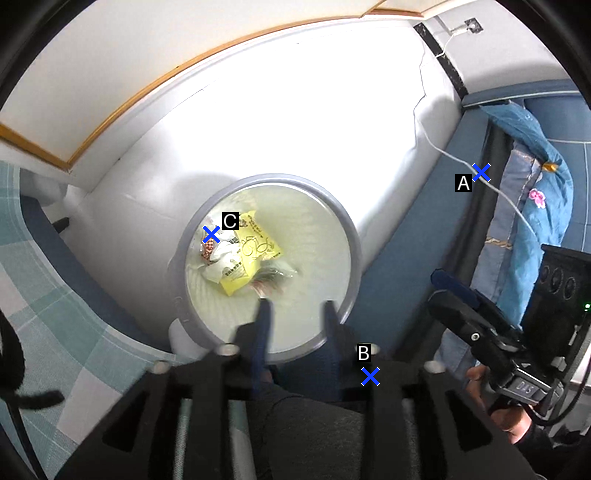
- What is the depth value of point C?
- 36.3 centimetres
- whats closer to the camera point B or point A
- point B
